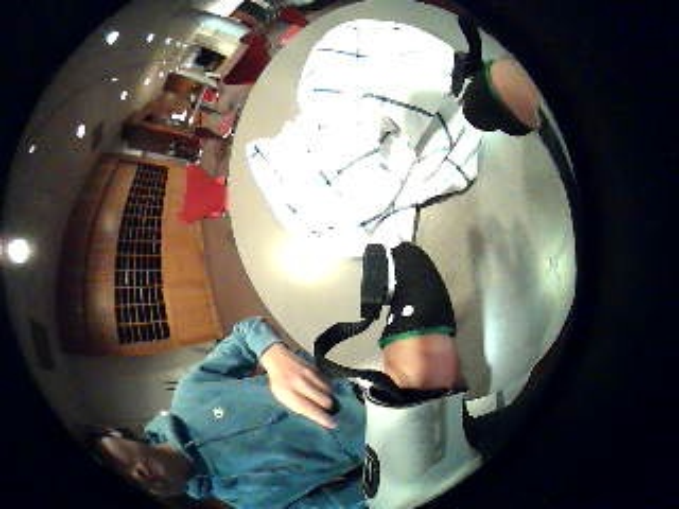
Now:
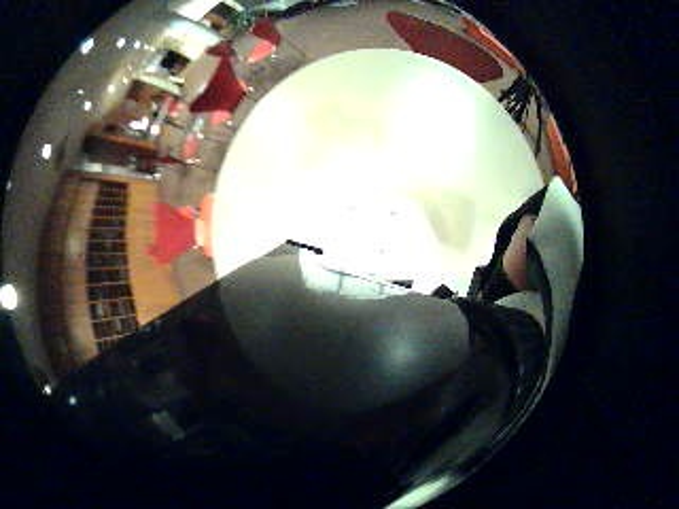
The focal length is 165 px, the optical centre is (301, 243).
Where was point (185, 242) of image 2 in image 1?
[214, 207]
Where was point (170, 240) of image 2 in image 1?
[198, 200]
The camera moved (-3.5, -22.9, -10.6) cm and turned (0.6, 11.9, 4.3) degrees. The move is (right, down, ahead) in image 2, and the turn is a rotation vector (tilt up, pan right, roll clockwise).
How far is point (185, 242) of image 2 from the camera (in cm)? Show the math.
In image 1: (214, 207)
Lens distortion: too large to triangulate
Depth ~ 113.3 cm
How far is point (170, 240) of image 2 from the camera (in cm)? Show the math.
In image 1: (198, 200)
Lens distortion: too large to triangulate
Depth ~ 101.7 cm
